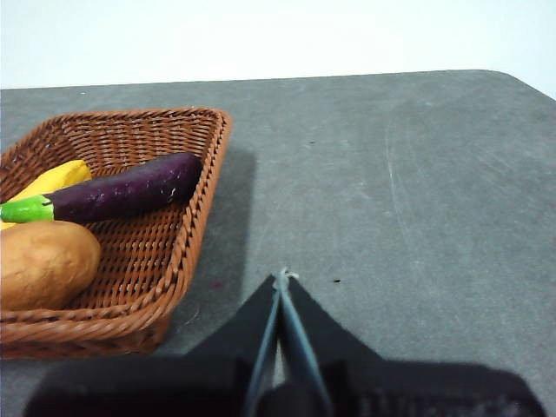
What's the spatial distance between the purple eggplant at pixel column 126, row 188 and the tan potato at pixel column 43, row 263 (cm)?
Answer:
Best guess: 9.1 centimeters.
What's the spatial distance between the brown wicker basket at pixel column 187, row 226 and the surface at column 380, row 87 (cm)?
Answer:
Best guess: 51.5 centimeters.
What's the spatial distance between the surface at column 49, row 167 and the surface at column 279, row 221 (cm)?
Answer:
Best guess: 22.8 centimeters.
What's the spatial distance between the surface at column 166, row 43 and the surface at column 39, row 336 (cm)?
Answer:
Best guess: 61.2 centimeters.
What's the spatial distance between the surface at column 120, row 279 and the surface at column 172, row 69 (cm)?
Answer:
Best guess: 52.7 centimeters.
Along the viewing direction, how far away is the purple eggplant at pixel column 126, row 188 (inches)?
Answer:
The depth is 12.0 inches.
